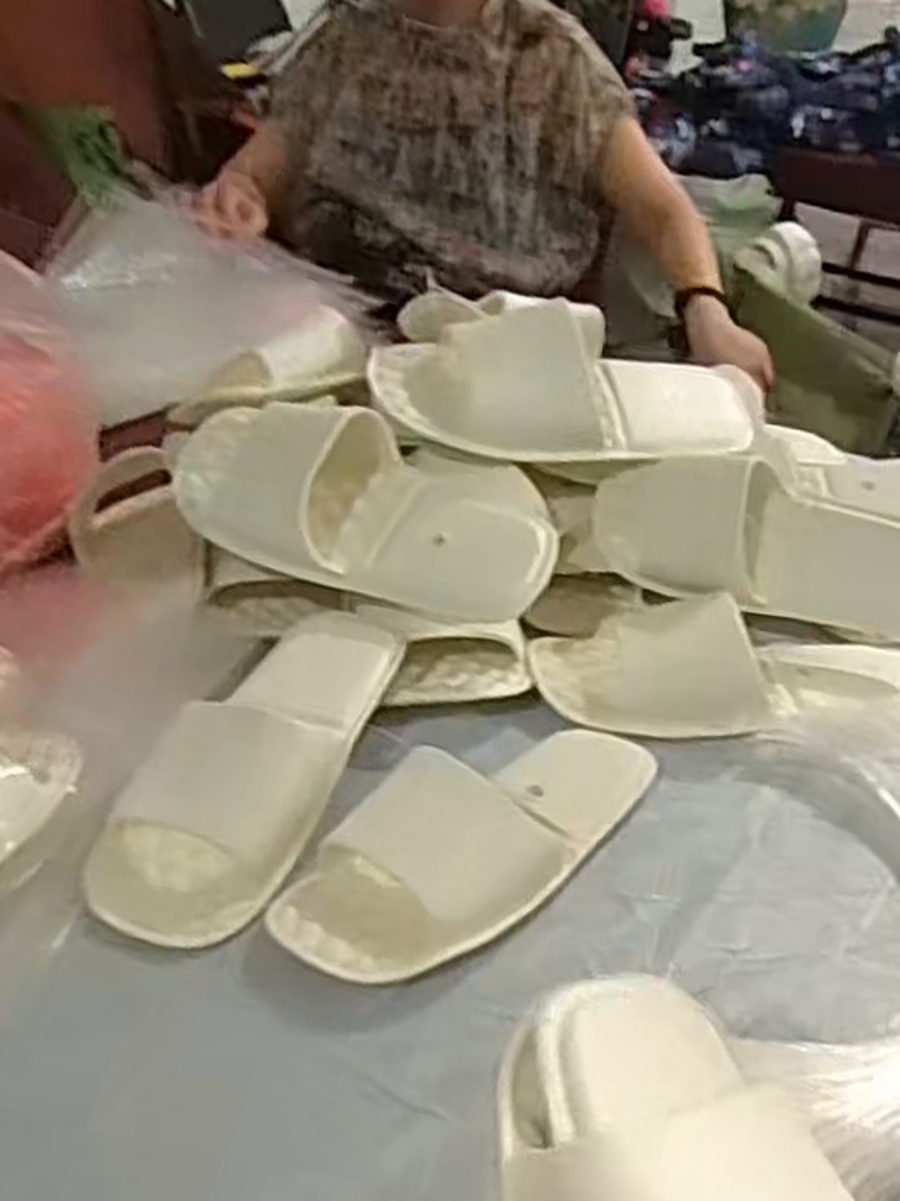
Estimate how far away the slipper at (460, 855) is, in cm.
58.3
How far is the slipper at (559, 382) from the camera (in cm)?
79.5
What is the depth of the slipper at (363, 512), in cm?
71.7
